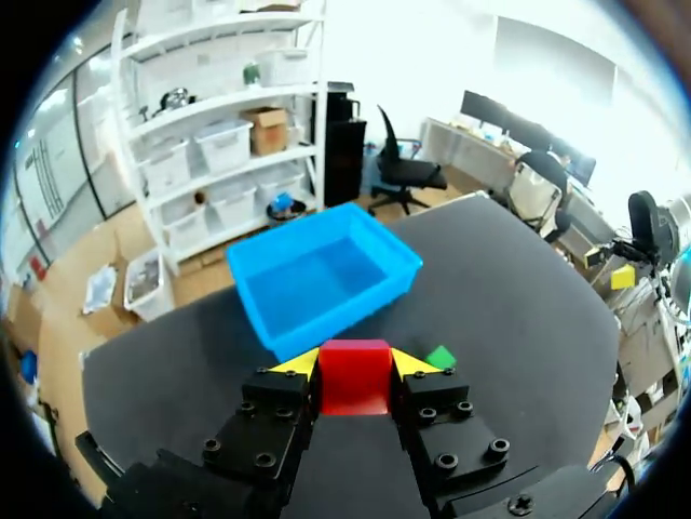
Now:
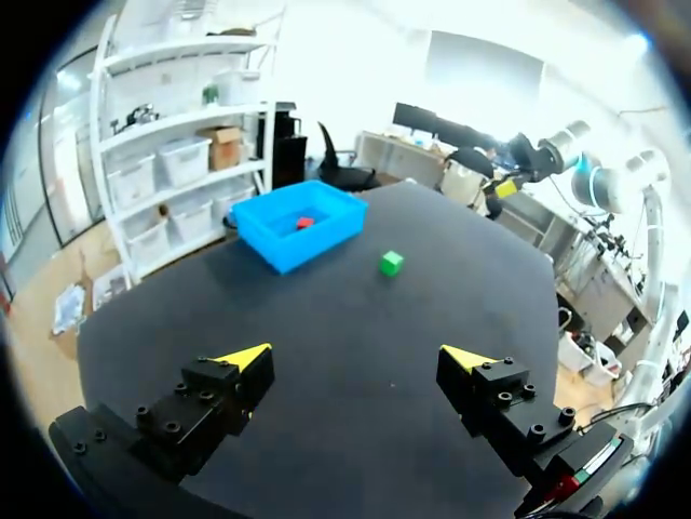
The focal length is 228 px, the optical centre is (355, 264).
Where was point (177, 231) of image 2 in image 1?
[217, 218]
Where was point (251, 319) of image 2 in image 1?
hidden
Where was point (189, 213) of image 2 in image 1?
[230, 200]
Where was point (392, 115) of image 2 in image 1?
[460, 103]
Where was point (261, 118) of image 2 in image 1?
[313, 99]
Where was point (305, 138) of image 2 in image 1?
[363, 123]
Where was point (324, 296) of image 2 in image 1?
hidden
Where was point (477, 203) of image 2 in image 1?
[546, 217]
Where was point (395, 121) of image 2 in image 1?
[463, 111]
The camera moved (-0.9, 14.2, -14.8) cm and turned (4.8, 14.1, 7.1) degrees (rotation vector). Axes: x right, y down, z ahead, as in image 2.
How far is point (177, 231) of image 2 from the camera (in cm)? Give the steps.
Match in image 1: (217, 218)
Lens distortion: too large to triangulate
Estimated depth ~ 114.5 cm
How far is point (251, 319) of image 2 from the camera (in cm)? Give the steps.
Match in image 1: hidden, so can't triangulate
Estimated depth ~ 28.6 cm
